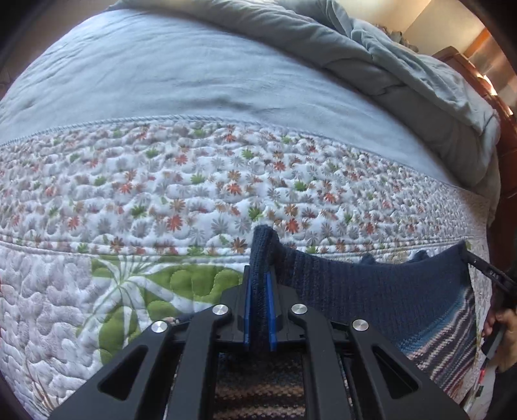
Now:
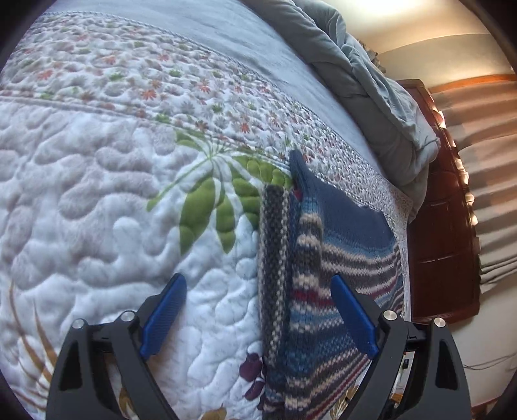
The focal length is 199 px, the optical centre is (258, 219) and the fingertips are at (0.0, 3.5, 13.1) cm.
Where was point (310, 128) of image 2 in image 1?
[311, 166]
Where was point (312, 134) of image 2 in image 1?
[316, 176]
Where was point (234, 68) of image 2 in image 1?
[180, 129]
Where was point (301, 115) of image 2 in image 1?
[296, 151]
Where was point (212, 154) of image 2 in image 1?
[123, 279]
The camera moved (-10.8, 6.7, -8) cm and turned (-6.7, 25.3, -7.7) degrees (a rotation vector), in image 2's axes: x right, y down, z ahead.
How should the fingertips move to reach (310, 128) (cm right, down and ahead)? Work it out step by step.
Match in image 1: (311, 166)
Lens distortion: noticeable, but triangulation still works here
Corrected for the turn = (311, 166) rotated by (6.7, -25.3, 7.7) degrees = (230, 143)
Disparity in x = 230 - 310 = -80 px
Pixels from centre = 230 - 258 = -28 px
Depth = (focal length * move right - pixels from centre * move ahead) / disparity = (199 * (-10.8) - (-28) * (-8)) / (-80) = (-2149.2 - 224) / (-80) = -2373.2 / (-80) = 29.7 cm
Right of the camera ≈ 8.6 cm
Down from the camera ≈ -15.3 cm
Offset = (right, down, depth) - fingertips = (8.6, -15.3, 29.7) - (0.0, 3.5, 13.1) = (8.6, -18.8, 16.6) cm
If I closed now, would that point be between the fingertips? no
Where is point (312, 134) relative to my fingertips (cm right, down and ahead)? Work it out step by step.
Match in image 1: (316, 176)
Lens distortion: small
Corrected for the turn = (316, 176) rotated by (6.7, -25.3, 7.7) degrees = (234, 155)
Disparity in x = 234 - 312 = -78 px
Pixels from centre = 234 - 258 = -24 px
Depth = (focal length * move right - pixels from centre * move ahead) / disparity = (199 * (-10.8) - (-24) * (-8)) / (-78) = (-2149.2 - 192) / (-78) = -2341.2 / (-78) = 30.0 cm
Right of the camera ≈ 9.0 cm
Down from the camera ≈ -14.1 cm
Offset = (right, down, depth) - fingertips = (9.0, -14.1, 30.0) - (0.0, 3.5, 13.1) = (9.0, -17.6, 16.9) cm
If I closed now, would that point be between the fingertips? no
